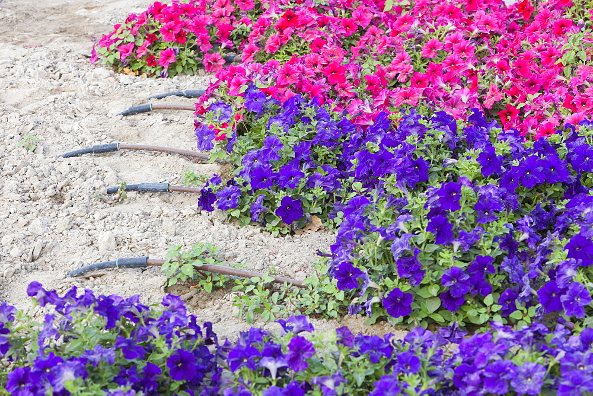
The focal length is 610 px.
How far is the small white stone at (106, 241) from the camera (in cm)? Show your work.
Edge pixels: (107, 231), (107, 250)
Physical span ≈ 10.0 cm
Apparent span = 250 - 231 = 19 px
Distance from the camera = focal length * physical span / apparent span = 610 * 10.0 / 19 = 321.1 cm
